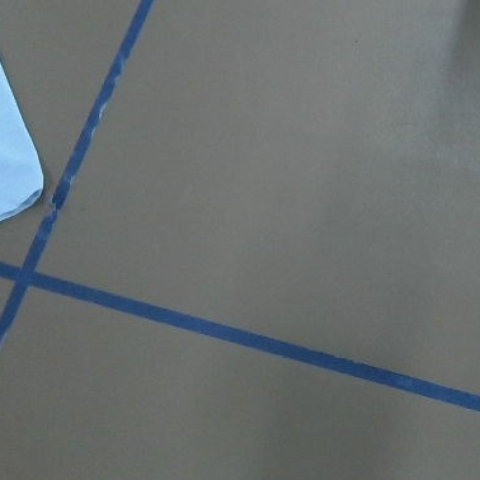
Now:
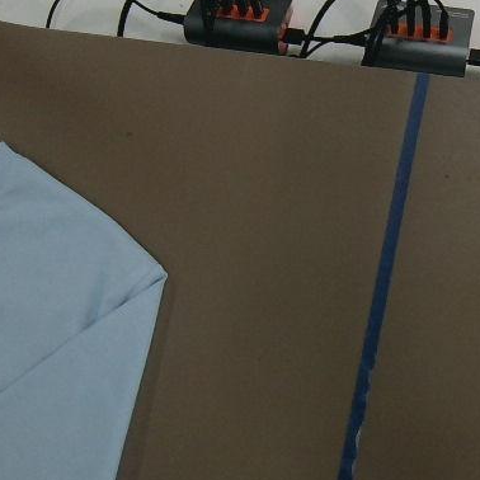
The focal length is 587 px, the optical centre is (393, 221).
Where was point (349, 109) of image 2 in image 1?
out of view
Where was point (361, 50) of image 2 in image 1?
out of view
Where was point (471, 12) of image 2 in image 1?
out of view
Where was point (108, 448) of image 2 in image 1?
out of view
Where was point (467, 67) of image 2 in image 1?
out of view
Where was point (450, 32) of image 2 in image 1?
out of view
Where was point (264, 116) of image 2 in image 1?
out of view
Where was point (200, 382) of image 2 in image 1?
out of view
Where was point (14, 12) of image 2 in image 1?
out of view
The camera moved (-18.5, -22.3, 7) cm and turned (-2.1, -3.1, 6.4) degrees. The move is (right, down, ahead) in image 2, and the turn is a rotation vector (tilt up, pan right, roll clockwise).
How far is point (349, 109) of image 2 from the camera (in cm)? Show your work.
Match in image 1: out of view, so can't triangulate
Estimated depth ≈ 44.4 cm
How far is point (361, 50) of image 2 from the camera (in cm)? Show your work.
Match in image 1: out of view, so can't triangulate
Estimated depth ≈ 56.2 cm
